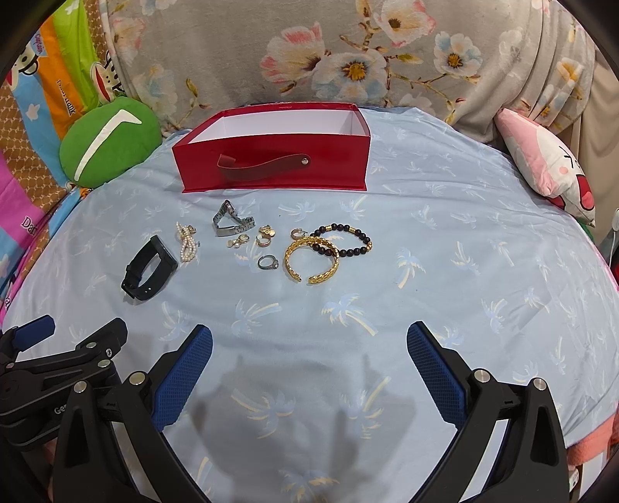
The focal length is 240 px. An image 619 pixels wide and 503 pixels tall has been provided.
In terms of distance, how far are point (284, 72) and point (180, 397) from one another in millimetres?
723

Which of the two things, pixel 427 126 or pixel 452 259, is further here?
pixel 427 126

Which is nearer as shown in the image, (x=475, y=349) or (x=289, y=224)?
(x=475, y=349)

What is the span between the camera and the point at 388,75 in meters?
0.514

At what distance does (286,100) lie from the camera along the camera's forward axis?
23.51 inches

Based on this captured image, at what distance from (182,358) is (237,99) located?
2.428ft

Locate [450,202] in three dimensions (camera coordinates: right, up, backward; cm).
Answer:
(23.6, 9.8, -35.1)

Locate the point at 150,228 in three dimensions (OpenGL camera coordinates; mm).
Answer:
(-257, 51, -321)

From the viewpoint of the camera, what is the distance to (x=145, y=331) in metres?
0.204

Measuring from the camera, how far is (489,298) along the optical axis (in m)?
0.223

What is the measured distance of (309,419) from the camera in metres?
0.156

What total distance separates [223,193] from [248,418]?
0.331 metres

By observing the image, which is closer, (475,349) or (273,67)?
(475,349)

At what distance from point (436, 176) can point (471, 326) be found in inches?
13.11

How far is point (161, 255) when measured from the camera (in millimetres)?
233

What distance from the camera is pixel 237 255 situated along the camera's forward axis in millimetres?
275

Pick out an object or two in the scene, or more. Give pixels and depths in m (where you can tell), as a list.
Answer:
- silver watch band (230, 223)
- open red box (271, 166): 0.330 m
- floral cover (348, 54): 0.463 m
- pink plush pillow (549, 166)
- pearl bracelet (187, 246)
- green cushion (110, 143)

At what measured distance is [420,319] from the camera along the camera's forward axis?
0.213 meters
